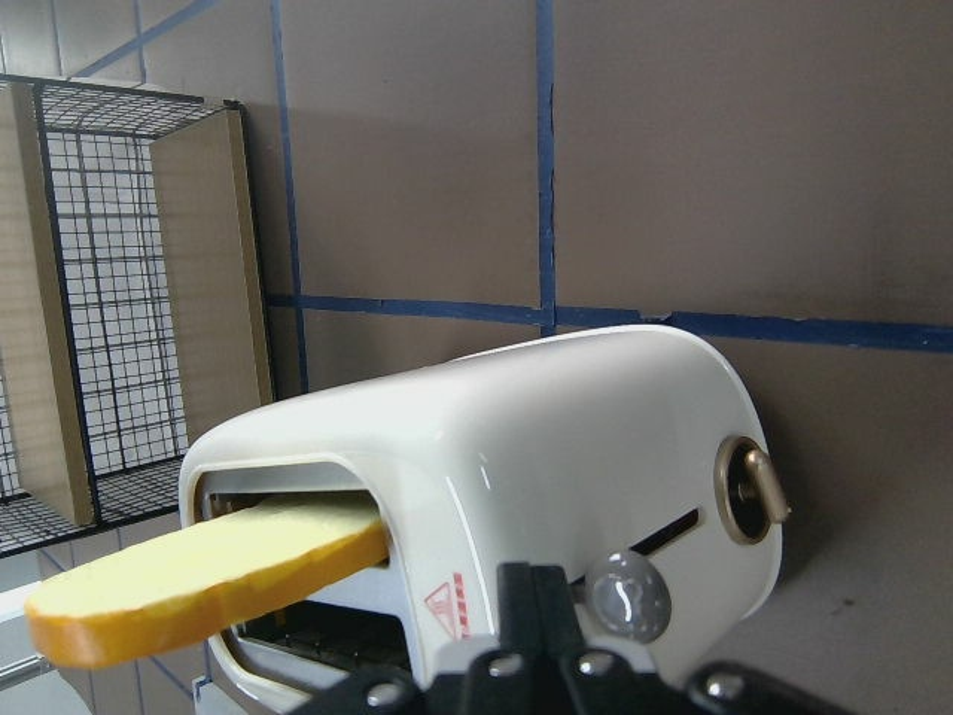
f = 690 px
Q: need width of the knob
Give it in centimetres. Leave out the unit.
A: 2.3
